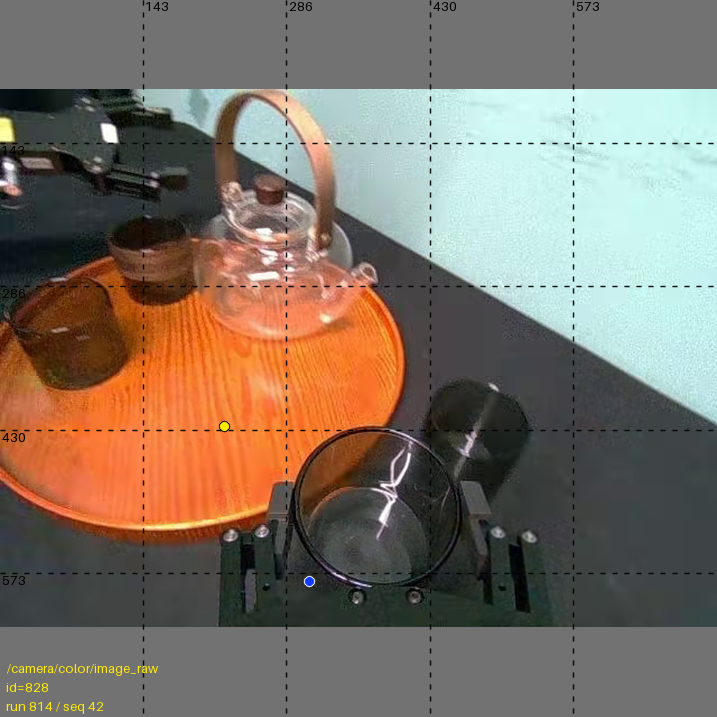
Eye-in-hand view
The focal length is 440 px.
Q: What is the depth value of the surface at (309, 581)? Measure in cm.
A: Looks like 25.2 centimetres.
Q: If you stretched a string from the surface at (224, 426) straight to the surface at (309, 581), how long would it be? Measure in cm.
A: 12.6 centimetres
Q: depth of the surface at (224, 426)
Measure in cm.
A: It's about 32.1 centimetres away.
